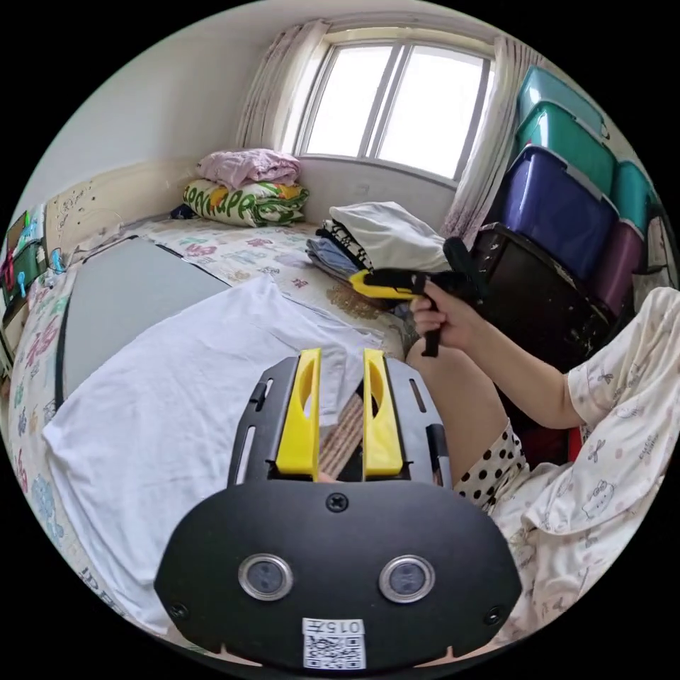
Operator: Which is more close to camera, the spot at pixel (x=486, y=263) or the spot at pixel (x=215, y=296)?
Robot: spot at pixel (x=215, y=296)
Operator: Which is more close to camera, the spot at pixel (x=172, y=366) or the spot at pixel (x=377, y=242)?
Robot: spot at pixel (x=172, y=366)
Operator: Which is more close to camera, the spot at pixel (x=353, y=264) or the spot at pixel (x=396, y=335)?
Robot: spot at pixel (x=396, y=335)
Operator: Judging from the image, how far is the spot at pixel (x=396, y=335) from the spot at pixel (x=186, y=271)? Report lengths in millimeters. Just the number.
Robot: 1116
Operator: Camera distance of the spot at pixel (x=186, y=271)? Report lengths in millimeters. Just the number.
Robot: 813
